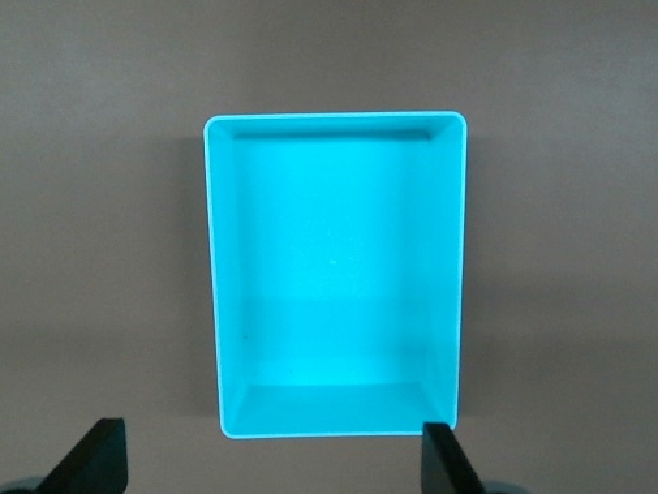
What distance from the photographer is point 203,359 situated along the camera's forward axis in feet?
1.940

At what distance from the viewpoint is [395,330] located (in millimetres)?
589

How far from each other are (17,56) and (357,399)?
1.738 ft

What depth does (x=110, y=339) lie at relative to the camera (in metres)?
0.584

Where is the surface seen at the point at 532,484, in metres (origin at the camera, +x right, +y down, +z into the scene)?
(0.252, 0.295, 0.629)

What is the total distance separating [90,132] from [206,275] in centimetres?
20.4

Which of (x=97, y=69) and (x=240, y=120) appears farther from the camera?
(x=97, y=69)

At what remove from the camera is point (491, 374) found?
0.605 meters

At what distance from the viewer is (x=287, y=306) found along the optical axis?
1.902 feet

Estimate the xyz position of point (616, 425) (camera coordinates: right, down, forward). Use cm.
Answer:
(35.1, 21.8, 62.0)

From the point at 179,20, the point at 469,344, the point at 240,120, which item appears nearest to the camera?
the point at 240,120

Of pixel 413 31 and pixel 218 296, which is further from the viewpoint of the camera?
pixel 413 31

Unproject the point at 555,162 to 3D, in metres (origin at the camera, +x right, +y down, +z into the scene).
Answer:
(0.253, -0.095, 0.570)

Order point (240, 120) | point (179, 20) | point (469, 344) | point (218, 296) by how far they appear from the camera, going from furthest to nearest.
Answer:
point (469, 344)
point (179, 20)
point (218, 296)
point (240, 120)

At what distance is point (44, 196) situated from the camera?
1.828 ft

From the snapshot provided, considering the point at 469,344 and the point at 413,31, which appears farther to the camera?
the point at 469,344

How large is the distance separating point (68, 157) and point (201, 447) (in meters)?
0.376

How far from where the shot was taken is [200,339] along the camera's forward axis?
58.8cm

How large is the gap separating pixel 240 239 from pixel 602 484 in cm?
53.9

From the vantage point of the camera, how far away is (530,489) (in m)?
0.629

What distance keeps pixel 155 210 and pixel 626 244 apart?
53.9 cm

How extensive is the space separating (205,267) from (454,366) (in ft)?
0.961

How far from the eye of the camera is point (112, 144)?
551 mm
